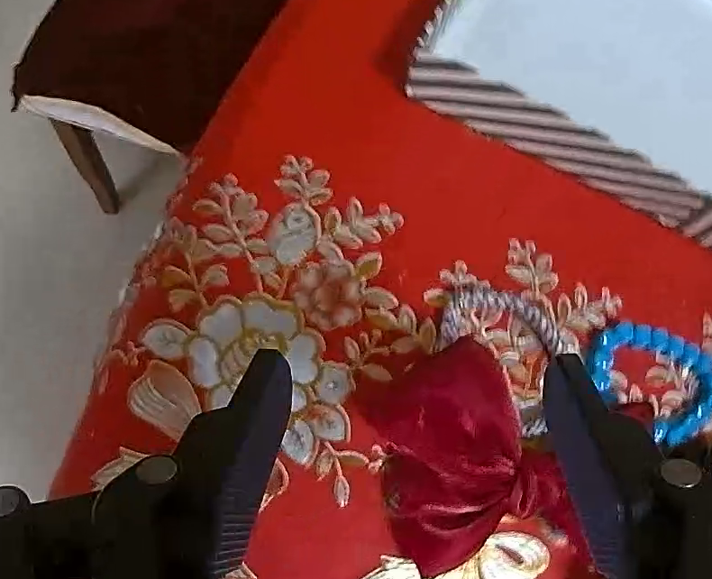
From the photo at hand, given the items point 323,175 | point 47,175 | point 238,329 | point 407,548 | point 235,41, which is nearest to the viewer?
point 407,548

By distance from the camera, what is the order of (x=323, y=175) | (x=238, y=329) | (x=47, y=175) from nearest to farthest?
(x=238, y=329) < (x=323, y=175) < (x=47, y=175)

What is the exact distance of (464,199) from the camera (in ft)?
0.779

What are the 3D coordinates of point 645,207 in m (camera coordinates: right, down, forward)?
(0.136, -0.037, 0.235)

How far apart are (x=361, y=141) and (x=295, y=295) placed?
7.8 centimetres

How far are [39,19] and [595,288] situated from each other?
1.548 meters

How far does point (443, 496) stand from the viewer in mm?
182

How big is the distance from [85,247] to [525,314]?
988mm

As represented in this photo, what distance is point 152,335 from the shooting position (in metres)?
0.208

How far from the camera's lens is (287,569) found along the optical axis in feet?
0.603

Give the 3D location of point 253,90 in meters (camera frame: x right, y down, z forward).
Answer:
(-0.050, -0.094, 0.251)

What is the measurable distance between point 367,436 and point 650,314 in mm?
136

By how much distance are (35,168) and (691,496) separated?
126.7 centimetres

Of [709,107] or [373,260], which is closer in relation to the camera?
[373,260]

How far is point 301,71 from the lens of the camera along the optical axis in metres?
0.255

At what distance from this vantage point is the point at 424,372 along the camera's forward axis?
0.186m

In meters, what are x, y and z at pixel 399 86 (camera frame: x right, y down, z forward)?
(0.020, -0.098, 0.256)

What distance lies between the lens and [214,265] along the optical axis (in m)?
0.219

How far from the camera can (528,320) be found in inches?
8.59

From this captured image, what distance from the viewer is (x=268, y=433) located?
10.3 cm

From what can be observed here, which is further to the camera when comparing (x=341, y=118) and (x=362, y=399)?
(x=341, y=118)

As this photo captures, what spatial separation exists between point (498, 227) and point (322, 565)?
15.6 cm

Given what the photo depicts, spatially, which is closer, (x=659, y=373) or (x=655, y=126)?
(x=659, y=373)
